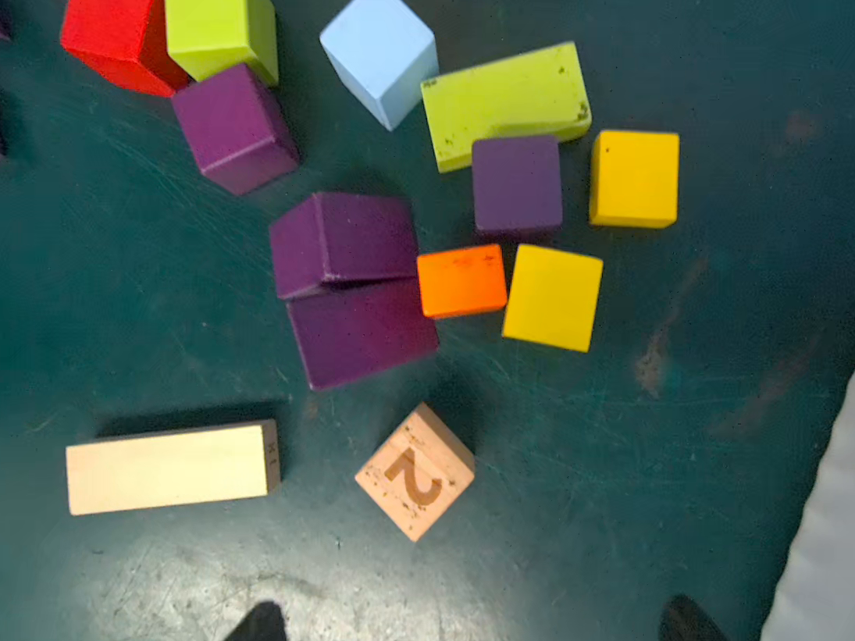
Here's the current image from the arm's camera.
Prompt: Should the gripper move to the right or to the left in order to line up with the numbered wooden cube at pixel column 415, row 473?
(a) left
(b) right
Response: a

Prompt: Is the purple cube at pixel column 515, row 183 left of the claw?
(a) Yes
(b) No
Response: b

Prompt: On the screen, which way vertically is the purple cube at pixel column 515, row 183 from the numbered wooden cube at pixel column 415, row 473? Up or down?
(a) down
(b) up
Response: b

